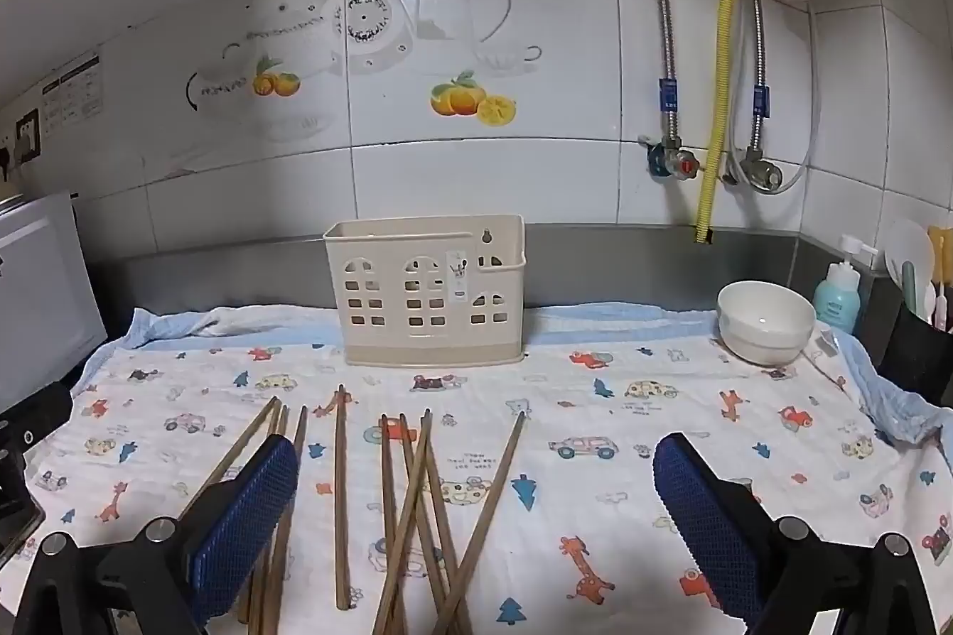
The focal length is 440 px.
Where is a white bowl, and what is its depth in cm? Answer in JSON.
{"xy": [766, 308], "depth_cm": 46.1}
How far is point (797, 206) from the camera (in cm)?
52.7
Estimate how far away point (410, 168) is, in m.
0.509
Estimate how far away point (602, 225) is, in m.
0.533
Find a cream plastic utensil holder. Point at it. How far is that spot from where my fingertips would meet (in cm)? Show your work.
Where the fingertips would meet: at (475, 436), depth ≈ 12.9 cm
Cream plastic utensil holder: at (427, 292), depth ≈ 42.1 cm
Ahead = object depth − fingertip depth = 42.1 − 12.9 = 29.2 cm
Right of the fingertips ≈ -4.4 cm
Down from the fingertips ≈ -5.9 cm
Distance = √(ahead² + right² + down²) = √(29.2² + (-4.4)² + (-5.9)²) = 30.1 cm
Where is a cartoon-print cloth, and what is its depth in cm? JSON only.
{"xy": [600, 628], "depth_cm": 19.5}
